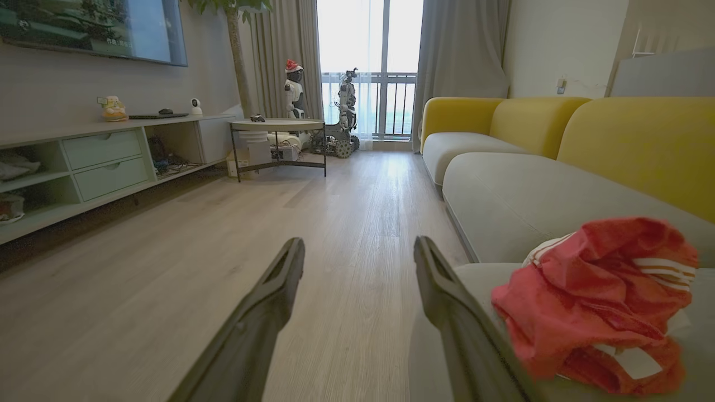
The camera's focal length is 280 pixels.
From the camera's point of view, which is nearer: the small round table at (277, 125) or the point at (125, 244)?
the point at (125, 244)
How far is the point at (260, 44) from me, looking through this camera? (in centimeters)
342.4 cm
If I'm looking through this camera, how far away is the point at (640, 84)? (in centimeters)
137.1 cm
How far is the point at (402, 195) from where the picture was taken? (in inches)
78.1 in
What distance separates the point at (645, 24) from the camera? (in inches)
58.3 in
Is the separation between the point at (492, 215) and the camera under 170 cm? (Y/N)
Y
